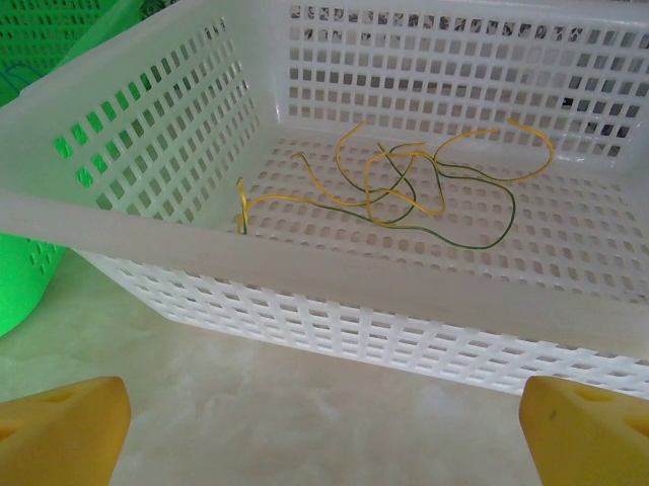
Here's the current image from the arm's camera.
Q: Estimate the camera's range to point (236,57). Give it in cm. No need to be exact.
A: That's 26cm.
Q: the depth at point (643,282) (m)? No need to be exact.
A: It's about 0.22m away.
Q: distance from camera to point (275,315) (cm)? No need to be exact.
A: Looks like 14cm.
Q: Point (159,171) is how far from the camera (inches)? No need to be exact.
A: 8in, roughly.
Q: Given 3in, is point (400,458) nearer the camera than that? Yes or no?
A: No.
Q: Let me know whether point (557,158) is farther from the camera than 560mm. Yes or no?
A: No.
